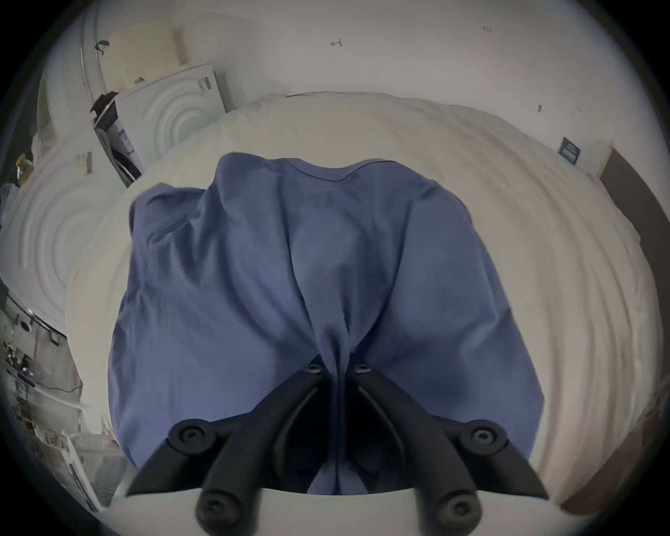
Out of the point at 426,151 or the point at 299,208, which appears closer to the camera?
the point at 299,208

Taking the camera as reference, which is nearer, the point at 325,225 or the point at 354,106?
the point at 325,225

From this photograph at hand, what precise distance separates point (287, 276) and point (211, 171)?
26.9cm

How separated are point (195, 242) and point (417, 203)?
208mm

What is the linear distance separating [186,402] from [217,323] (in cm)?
7.1

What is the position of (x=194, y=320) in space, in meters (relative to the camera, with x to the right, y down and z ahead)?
(-0.107, 0.039, 0.124)

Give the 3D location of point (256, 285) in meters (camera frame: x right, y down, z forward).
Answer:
(-0.057, 0.012, 0.136)

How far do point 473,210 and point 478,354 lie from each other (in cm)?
14.3

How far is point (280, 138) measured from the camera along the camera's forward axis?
0.30 metres

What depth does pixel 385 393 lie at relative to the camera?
0.07 meters

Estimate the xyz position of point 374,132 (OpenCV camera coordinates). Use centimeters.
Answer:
(6.8, -23.3, 28.4)

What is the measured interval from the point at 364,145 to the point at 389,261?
0.21 m

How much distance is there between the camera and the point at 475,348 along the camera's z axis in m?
0.11

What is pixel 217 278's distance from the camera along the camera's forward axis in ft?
0.45

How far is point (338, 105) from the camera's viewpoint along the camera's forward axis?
43.4cm

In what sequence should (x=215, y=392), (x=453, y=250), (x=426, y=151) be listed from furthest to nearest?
(x=426, y=151) → (x=453, y=250) → (x=215, y=392)

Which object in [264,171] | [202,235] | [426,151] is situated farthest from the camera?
[426,151]

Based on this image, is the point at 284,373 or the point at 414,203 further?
the point at 414,203

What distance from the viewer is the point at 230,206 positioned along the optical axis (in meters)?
0.17

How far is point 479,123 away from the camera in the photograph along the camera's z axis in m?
0.40

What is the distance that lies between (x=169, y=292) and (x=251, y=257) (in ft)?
0.29

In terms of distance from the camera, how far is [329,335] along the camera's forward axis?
10.9 centimetres

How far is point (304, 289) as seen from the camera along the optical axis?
0.411ft
